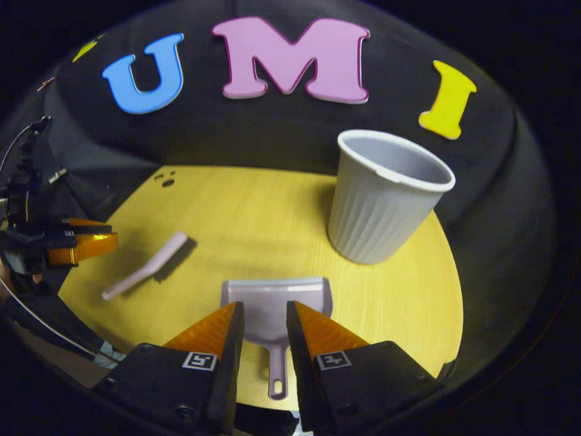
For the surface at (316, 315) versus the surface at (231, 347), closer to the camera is the surface at (231, 347).
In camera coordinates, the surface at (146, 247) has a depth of 0.38 m.
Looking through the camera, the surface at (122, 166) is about 0.52 m away.
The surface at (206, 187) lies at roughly 0.55 m from the camera.
